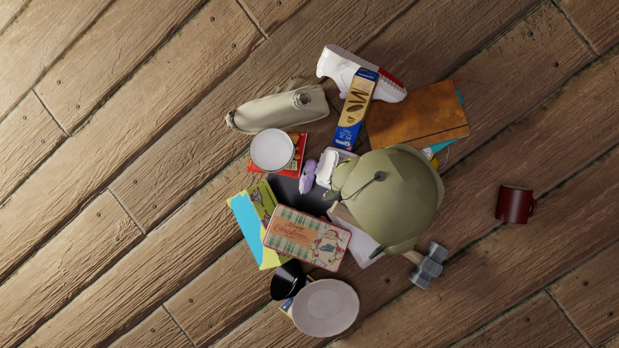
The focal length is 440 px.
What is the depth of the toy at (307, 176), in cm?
116.1
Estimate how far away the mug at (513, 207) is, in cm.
108.6
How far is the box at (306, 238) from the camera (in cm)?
110.8
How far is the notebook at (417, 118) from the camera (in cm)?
109.6
